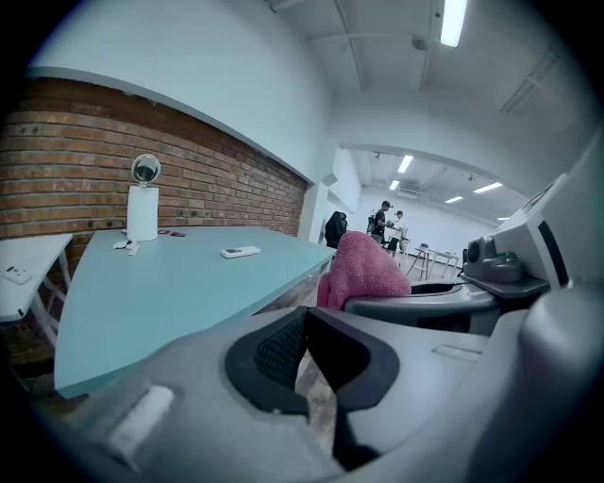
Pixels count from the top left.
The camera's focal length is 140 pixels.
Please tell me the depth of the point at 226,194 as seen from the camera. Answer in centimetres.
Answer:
Approximately 95.0 cm
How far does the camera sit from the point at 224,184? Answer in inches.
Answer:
Approximately 35.9 in
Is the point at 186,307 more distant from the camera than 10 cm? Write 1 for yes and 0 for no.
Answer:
1
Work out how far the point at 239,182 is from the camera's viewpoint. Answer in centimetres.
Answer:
Approximately 102.3 cm
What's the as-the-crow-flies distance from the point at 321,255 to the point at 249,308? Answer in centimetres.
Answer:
Approximately 55.0 cm
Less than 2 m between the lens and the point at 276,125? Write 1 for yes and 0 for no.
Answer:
1
